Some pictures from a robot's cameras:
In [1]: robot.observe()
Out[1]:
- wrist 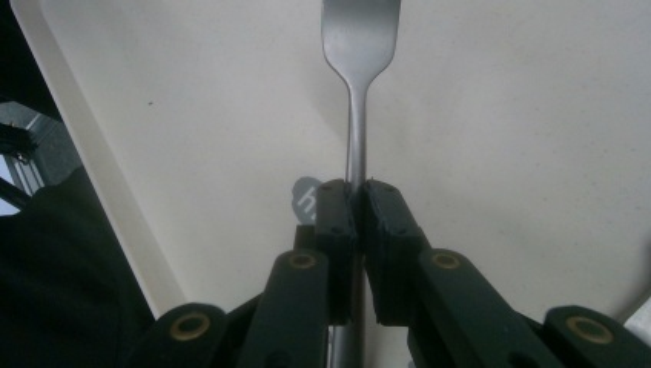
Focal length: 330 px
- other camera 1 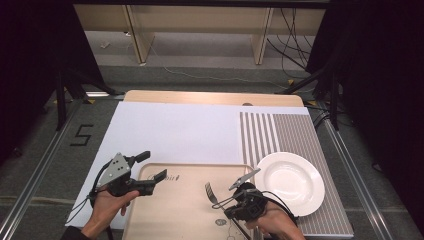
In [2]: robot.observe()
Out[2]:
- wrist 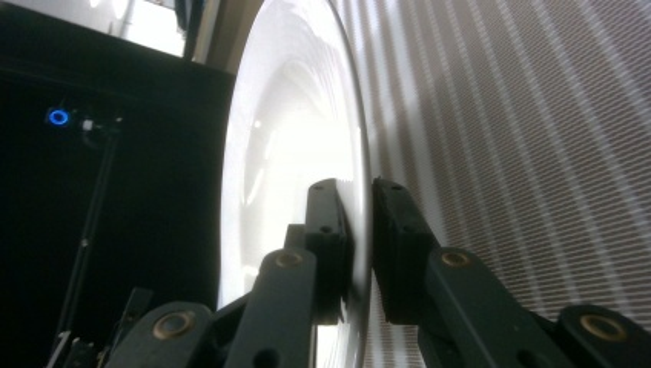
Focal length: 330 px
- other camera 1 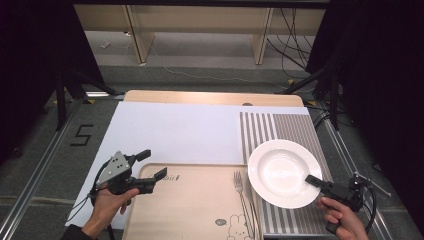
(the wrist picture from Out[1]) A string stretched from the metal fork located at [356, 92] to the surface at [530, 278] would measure 86 mm.
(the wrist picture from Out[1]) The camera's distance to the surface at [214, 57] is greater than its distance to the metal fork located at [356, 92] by 73 mm.
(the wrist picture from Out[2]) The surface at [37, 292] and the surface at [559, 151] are 2063 mm apart.
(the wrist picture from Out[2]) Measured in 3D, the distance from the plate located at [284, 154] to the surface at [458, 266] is 148 mm.
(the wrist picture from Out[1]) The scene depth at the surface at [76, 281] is 201 mm.
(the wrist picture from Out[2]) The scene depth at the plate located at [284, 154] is 201 mm.
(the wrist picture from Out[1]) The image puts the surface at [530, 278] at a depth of 112 mm.
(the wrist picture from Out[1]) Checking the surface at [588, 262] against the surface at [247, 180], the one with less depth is the surface at [588, 262].
